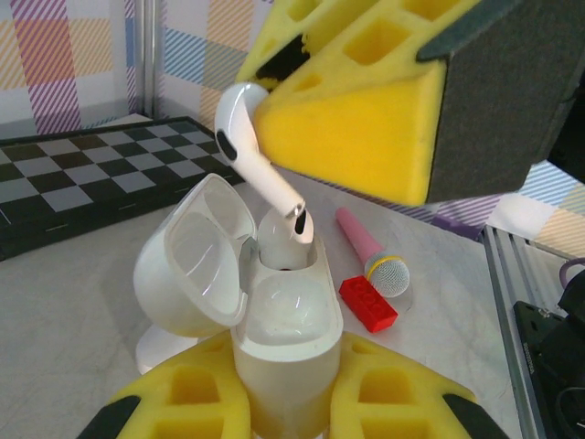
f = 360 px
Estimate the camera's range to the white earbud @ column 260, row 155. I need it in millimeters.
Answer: 78 mm or so.
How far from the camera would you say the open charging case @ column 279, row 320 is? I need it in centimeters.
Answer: Looks like 6.4 cm.
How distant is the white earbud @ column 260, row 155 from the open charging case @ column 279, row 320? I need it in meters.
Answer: I'd say 0.035 m.
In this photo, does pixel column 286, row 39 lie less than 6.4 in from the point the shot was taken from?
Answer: Yes
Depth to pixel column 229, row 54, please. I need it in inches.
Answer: Approximately 27.1 in.
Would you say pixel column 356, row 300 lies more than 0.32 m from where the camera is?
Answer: Yes
